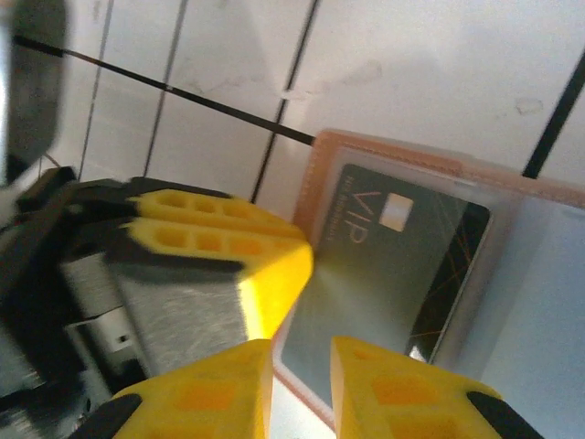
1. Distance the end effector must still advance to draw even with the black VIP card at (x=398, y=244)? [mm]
36
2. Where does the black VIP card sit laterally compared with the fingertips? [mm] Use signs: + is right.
33
